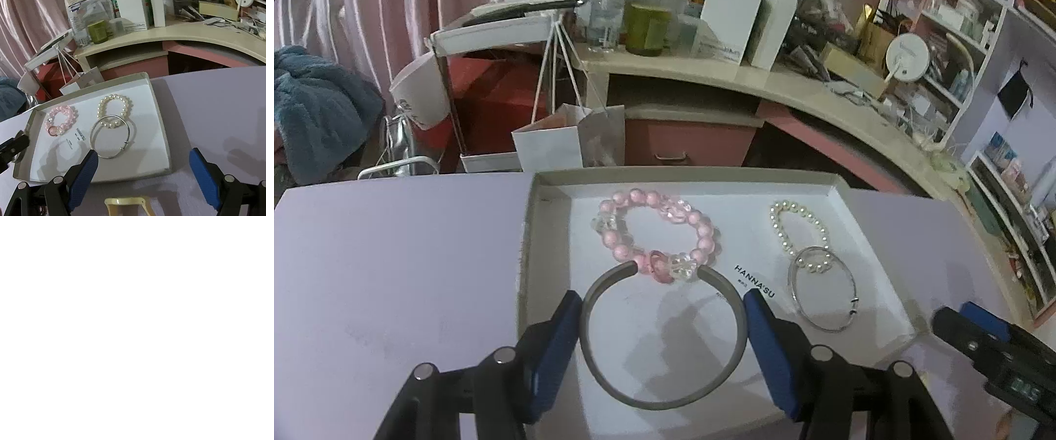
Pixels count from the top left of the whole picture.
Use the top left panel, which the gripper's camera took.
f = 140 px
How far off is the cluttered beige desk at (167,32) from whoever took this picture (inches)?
19.8 inches or so.

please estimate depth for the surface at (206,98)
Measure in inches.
The surface at (206,98) sits about 8.7 inches away.

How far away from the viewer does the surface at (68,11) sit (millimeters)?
520 millimeters.

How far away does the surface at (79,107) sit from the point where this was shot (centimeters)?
Approximately 28.5 centimeters.

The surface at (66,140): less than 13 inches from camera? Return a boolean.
true

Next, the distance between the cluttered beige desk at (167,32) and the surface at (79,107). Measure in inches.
Around 17.9 inches.

